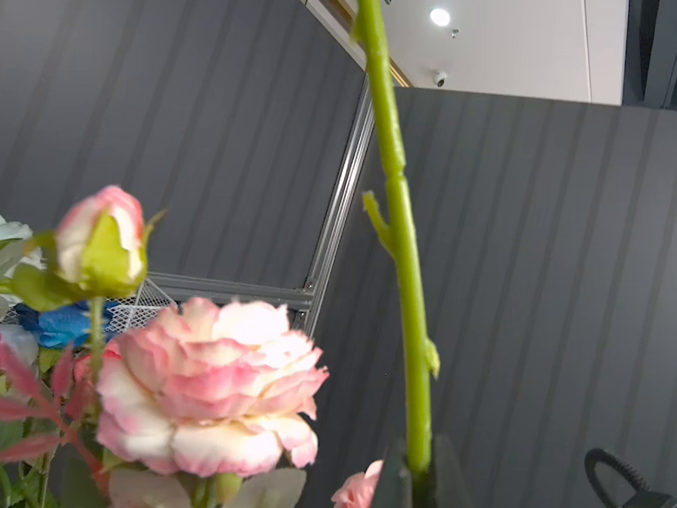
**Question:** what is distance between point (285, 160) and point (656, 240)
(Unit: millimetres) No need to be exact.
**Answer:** 647mm

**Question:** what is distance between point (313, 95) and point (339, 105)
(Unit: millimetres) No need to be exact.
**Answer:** 83mm

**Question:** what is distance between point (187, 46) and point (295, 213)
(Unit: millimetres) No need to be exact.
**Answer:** 337mm

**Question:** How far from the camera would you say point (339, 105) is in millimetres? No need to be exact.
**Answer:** 873mm

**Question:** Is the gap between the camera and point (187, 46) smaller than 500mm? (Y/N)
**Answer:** N

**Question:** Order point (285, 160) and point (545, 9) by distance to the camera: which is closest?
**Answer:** point (285, 160)

